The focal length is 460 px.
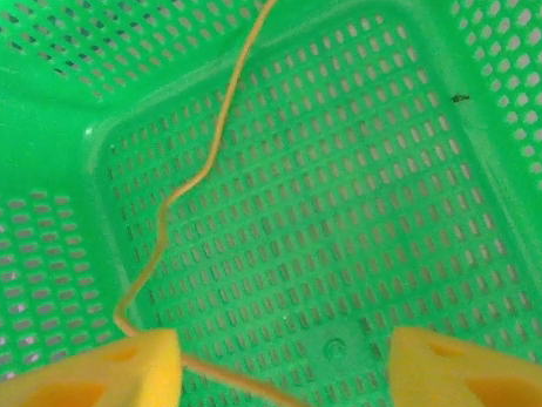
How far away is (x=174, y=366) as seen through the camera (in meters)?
0.093

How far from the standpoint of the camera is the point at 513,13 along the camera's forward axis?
148mm

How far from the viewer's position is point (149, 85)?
0.761ft

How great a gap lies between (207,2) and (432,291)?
158 millimetres

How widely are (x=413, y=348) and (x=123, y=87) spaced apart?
19.7 centimetres

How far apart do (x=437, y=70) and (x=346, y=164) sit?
0.187 feet

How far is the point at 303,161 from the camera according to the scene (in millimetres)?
217

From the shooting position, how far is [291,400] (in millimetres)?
219

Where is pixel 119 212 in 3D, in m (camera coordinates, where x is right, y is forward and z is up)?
(-0.080, 0.245, -0.005)

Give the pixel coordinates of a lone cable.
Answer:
(209, 160)

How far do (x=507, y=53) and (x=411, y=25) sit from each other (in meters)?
0.052

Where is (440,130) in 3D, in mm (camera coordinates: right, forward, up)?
(74, 199, 32)

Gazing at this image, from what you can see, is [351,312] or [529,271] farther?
[351,312]

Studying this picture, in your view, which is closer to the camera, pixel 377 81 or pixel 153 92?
pixel 377 81

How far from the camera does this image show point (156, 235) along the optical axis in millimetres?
239

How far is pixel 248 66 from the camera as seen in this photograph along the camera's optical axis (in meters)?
0.223

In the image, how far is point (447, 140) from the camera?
199mm

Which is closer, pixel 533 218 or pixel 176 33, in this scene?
pixel 533 218
